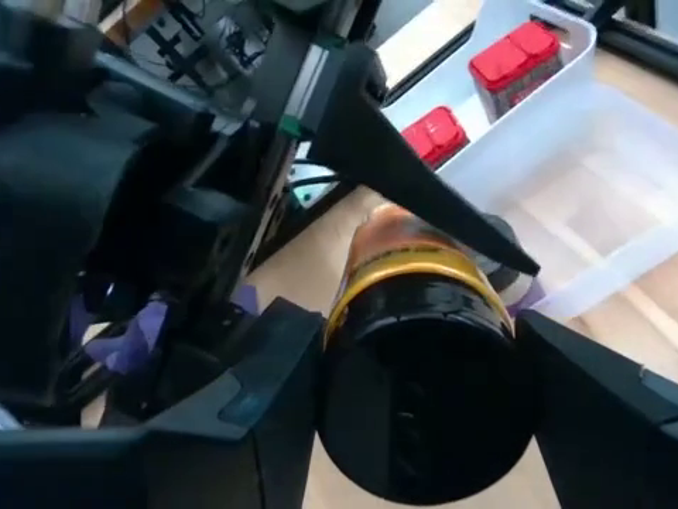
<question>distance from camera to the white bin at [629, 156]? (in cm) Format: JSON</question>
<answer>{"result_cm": 35.7}</answer>
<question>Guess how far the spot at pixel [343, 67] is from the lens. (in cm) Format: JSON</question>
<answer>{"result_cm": 11.1}</answer>
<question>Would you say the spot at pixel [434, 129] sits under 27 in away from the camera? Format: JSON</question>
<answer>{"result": true}</answer>
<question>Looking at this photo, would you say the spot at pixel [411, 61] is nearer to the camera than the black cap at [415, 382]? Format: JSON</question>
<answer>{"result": false}</answer>
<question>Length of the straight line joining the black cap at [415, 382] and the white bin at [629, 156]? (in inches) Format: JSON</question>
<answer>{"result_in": 14.5}</answer>
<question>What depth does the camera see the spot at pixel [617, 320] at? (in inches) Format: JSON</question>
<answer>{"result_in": 12.1}</answer>
